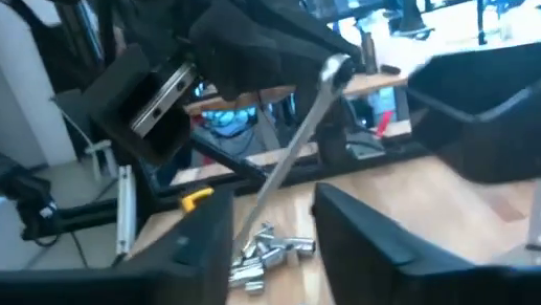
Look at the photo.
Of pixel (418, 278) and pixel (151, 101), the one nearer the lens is pixel (418, 278).
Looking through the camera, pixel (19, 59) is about 143.4in away.
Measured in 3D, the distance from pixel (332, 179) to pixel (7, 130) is 172.9in.
